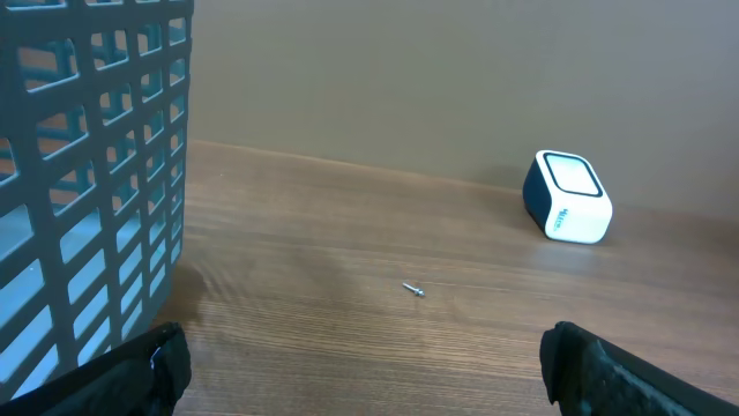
the spot at pixel (352,304) z-depth: 35cm.
the spot at pixel (627,168) z distance from camera: 64cm.
distance from camera to the spot at pixel (270,110): 58cm.
farther from camera (the spot at pixel (480,311) vs the spot at pixel (607,96)): The spot at pixel (607,96).
line length the spot at pixel (270,110) to the spot at pixel (223,109): 7cm.
camera range to the spot at pixel (382,162): 63cm.
